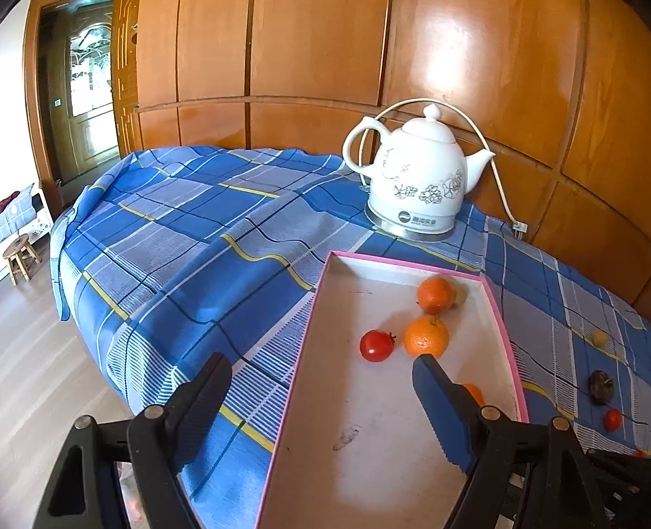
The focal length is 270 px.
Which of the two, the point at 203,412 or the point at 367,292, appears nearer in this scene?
the point at 203,412

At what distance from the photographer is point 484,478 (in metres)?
0.041

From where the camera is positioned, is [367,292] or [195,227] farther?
[195,227]

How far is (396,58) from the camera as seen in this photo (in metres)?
0.419

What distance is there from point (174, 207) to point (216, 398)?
0.441 m

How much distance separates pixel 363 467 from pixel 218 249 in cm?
27.2

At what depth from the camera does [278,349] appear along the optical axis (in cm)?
22.8

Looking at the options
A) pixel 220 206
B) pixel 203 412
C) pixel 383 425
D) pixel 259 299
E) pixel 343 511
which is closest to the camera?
pixel 203 412

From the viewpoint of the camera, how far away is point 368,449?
0.522ft

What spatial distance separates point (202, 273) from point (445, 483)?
30.4cm

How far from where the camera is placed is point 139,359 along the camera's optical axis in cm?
19.4

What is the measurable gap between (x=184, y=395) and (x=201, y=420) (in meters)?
0.010

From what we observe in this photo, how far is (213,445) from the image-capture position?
0.504 feet

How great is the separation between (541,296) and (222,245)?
0.454m

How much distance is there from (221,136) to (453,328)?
828mm

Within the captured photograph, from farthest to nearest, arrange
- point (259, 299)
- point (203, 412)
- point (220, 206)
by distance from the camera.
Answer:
1. point (220, 206)
2. point (259, 299)
3. point (203, 412)

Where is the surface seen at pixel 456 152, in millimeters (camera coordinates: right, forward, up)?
(186, 334, 162)

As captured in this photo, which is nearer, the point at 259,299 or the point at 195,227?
the point at 259,299

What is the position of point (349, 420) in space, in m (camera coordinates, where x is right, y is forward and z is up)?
(0.018, 0.177, -0.114)

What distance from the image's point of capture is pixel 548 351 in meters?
0.235

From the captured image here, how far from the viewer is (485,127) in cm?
40.7

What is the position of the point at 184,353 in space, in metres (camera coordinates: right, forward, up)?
(-0.112, 0.188, -0.070)

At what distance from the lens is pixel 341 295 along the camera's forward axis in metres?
0.283
